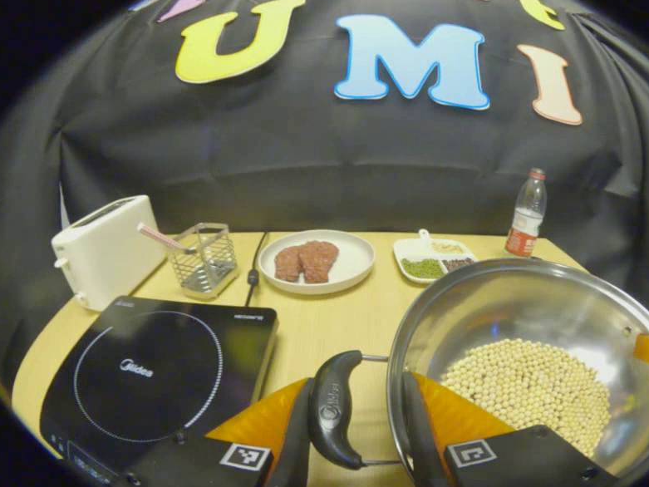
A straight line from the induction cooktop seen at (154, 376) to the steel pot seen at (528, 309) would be fifteen inches long.
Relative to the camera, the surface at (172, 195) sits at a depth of twenty-five inches.
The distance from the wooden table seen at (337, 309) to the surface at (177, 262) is eleven inches.
